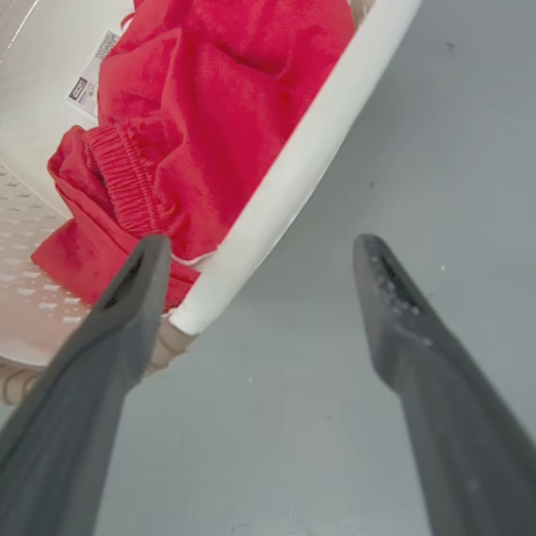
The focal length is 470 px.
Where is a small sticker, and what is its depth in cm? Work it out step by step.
Pixel: (81, 97)
Opposite edges: (81, 109), (103, 33)
Size in pixels = √((103 − 81)² + (109 − 33)²) = 79 px
True size ≈ 5.5 cm
Distance from the camera = focal length × true size / size in pixels = 470 × 5.5 / 79 = 32.7 cm
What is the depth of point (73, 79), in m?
0.324
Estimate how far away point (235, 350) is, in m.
0.279
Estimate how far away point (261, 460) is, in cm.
26.9
